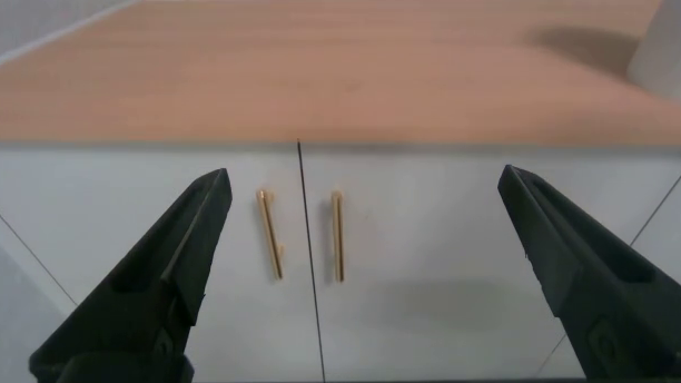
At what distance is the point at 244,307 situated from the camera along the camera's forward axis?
23.18 inches

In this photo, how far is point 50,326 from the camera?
0.587 m

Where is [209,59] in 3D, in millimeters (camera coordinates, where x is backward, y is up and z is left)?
(-505, 184, 182)

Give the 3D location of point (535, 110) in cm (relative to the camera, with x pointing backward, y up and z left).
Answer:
(-36.9, 8.3, -20.0)

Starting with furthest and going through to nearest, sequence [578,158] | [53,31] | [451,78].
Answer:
[53,31] → [451,78] → [578,158]

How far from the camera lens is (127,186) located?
0.414 meters

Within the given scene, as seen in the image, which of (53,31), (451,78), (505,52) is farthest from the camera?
(53,31)

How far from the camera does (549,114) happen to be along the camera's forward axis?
14.27 inches

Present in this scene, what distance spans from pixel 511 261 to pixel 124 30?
2.436ft

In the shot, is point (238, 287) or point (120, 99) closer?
point (120, 99)

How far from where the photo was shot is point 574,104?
38.1 cm

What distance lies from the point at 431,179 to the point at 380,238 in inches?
4.42

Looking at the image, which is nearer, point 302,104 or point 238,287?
point 302,104

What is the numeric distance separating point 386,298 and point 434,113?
316 mm

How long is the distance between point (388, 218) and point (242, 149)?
0.190 metres

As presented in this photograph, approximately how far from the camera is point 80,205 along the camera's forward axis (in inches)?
17.21

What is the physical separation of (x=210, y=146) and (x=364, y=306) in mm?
354

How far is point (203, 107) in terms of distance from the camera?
38.2cm

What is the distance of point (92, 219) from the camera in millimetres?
453

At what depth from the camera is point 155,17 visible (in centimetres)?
71.6

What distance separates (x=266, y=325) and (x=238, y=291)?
0.111m

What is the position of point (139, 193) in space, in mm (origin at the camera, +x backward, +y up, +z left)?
(-421, -2, 235)

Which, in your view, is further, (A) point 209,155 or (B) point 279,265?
(B) point 279,265
